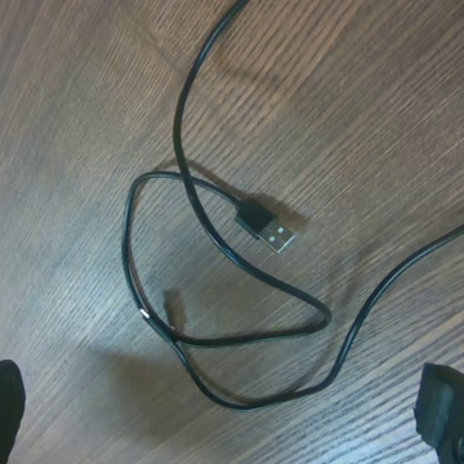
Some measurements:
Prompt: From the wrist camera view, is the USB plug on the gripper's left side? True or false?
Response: false

